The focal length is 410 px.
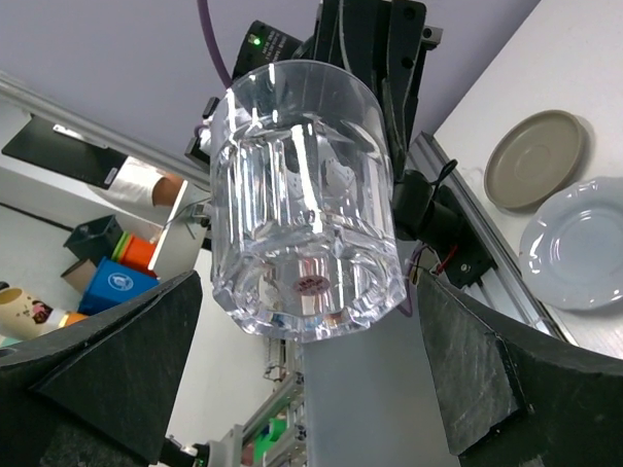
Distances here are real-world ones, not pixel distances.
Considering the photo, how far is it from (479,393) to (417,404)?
20.62 inches

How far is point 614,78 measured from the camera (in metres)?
0.471

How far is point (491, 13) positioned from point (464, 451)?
31.76 inches

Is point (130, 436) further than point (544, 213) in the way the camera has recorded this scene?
No

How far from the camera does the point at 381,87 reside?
0.215 m

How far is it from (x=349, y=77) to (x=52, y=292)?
362.0 centimetres

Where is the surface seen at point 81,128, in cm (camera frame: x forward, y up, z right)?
(78.3, 20.3, -44.2)

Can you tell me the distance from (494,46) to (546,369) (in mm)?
830

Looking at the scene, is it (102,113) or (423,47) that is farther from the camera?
(102,113)

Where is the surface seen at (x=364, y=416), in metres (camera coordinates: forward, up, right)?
(0.657, -0.298, 0.086)

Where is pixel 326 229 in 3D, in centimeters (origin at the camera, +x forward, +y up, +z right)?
(13.0, 0.1, 0.5)

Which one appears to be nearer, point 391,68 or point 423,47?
point 391,68

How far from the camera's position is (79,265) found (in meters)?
3.291

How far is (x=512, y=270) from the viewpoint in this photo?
0.498m

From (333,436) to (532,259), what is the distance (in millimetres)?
468

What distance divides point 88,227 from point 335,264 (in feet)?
12.979

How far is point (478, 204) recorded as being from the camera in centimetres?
60.5

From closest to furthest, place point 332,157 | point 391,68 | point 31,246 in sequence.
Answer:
point 332,157 < point 391,68 < point 31,246

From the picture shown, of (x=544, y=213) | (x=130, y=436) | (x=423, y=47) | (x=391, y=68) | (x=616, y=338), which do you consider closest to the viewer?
(x=130, y=436)

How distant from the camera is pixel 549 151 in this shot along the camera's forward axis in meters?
0.510

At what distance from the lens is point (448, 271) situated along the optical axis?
594 mm

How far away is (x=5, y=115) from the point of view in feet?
10.728

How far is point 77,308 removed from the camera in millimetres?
3152
